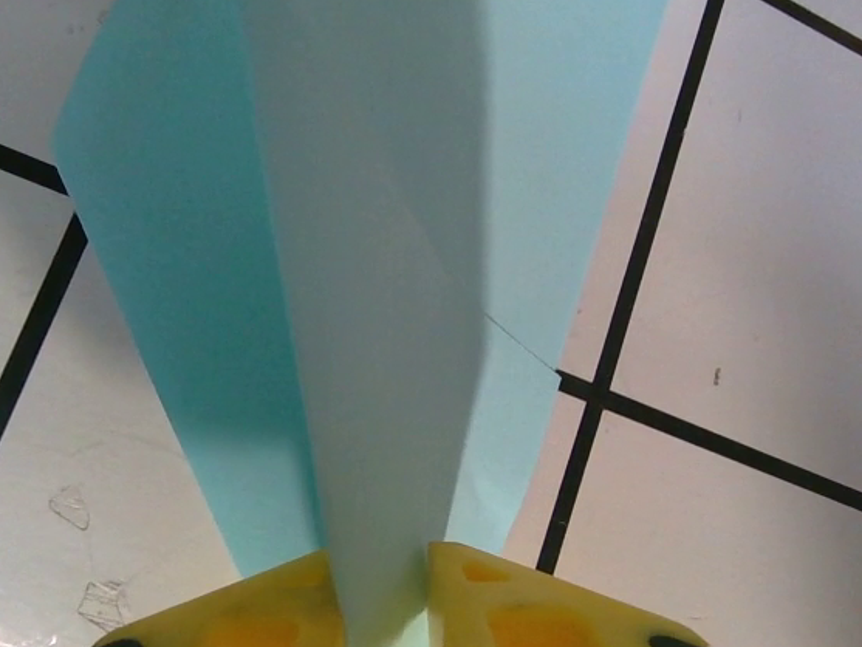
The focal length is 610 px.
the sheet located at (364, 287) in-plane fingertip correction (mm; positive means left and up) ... (5, 35)
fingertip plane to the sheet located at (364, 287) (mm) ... 35
